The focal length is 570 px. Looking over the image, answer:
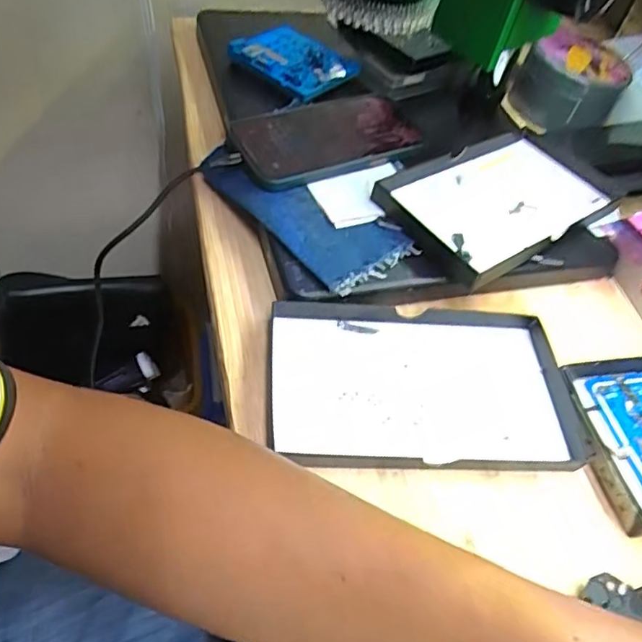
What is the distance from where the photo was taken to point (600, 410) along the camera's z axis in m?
0.35

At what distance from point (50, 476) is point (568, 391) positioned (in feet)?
0.94

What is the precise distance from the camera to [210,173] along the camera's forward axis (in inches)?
16.11

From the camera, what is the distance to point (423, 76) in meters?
0.49

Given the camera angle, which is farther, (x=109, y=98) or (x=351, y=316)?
(x=109, y=98)

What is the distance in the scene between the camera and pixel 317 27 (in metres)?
0.57

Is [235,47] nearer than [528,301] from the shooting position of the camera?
No

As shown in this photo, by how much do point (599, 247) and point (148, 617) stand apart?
1.401 feet

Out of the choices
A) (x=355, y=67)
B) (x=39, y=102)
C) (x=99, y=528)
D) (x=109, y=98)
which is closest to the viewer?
(x=99, y=528)

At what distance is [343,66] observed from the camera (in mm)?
498

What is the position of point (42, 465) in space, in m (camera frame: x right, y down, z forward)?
(-0.114, 0.059, 0.231)

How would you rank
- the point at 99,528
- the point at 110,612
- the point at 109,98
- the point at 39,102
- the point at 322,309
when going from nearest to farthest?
the point at 99,528, the point at 322,309, the point at 110,612, the point at 109,98, the point at 39,102

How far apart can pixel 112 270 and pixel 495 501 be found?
78.6 cm

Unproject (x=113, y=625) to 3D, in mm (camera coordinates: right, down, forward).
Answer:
(-146, 213, 395)

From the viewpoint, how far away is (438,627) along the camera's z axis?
20.0 centimetres

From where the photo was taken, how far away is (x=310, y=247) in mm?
376

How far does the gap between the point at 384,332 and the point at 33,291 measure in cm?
68.7

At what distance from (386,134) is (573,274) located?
0.18m

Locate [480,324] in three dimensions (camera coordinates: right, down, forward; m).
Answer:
(0.104, 0.003, 0.372)

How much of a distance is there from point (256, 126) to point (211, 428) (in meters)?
0.27

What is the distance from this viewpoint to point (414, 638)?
7.99 inches

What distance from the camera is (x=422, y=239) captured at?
0.39 m

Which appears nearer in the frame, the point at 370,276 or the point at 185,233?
the point at 370,276
